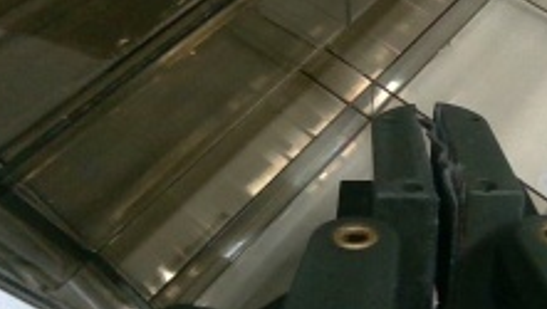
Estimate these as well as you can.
<question>how far between pixel x=332, y=179 and pixel x=231, y=243
(A) 3.1 cm
(B) 5.8 cm</question>
<answer>(A)</answer>
<question>depth of pixel x=181, y=137
(A) 10.0 cm
(B) 19.3 cm</question>
<answer>(A)</answer>
<question>Kindly provide the distance between pixel x=392, y=30 and pixel x=181, y=137.
(A) 31.0 cm
(B) 9.1 cm
(C) 16.8 cm</question>
<answer>(B)</answer>
<question>Depth estimate for pixel x=231, y=243, please.
(A) 7.5 cm
(B) 13.9 cm</question>
<answer>(B)</answer>
<question>Tell me the distance between the camera and pixel x=392, y=30.
(A) 8.0 cm
(B) 3.9 cm
(C) 34.0 cm
(D) 16.5 cm</question>
<answer>(D)</answer>
